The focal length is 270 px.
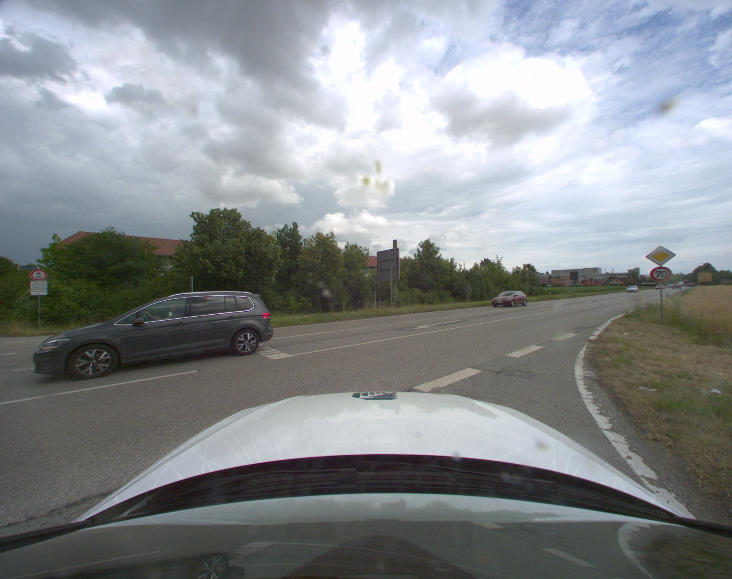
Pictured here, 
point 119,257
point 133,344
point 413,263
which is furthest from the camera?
point 413,263

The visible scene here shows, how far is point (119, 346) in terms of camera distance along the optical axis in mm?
5516

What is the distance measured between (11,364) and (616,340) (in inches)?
613

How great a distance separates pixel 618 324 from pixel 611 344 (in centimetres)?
493

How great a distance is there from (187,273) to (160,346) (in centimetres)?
1495

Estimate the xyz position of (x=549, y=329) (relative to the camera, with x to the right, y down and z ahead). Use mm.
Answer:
(6488, 1494, 9963)

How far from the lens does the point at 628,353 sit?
574 centimetres

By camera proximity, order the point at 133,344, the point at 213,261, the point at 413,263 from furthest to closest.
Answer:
the point at 413,263 > the point at 213,261 > the point at 133,344

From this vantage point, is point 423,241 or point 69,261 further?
point 423,241

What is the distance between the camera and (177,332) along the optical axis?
20.2ft

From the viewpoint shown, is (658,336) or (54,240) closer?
(658,336)

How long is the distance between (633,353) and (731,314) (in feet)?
21.2

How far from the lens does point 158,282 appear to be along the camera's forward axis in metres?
21.7

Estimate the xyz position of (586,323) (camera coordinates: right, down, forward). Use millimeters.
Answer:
(9027, 1455, 11482)

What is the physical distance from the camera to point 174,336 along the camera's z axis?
20.1 feet

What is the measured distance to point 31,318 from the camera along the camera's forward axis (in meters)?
14.9

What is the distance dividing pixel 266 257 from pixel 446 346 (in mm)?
17424

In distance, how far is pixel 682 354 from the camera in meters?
5.97

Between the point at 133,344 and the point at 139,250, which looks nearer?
the point at 133,344

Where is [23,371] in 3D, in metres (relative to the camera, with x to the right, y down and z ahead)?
(-7.71, 1.83, 6.07)

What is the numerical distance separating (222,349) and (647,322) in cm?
1522

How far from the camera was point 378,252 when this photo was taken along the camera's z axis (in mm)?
22342

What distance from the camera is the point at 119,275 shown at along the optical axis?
73.7 ft
